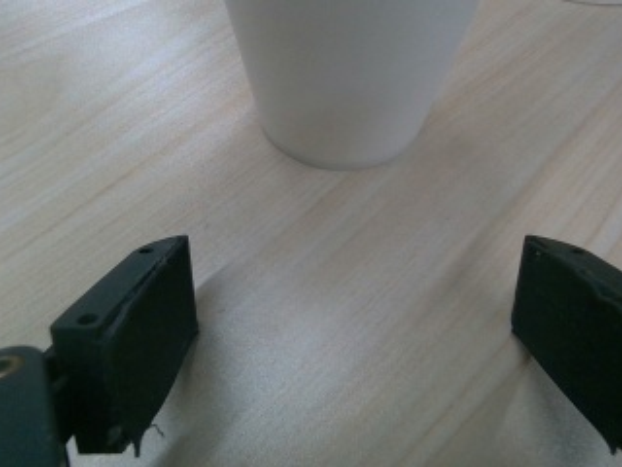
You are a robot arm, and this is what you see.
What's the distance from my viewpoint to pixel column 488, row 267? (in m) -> approx. 0.114 m
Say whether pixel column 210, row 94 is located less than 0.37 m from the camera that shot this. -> yes
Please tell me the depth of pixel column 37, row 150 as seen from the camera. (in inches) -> approx. 5.5 in
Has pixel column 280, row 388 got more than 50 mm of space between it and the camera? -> yes
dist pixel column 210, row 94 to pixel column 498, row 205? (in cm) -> approx. 10.4 cm
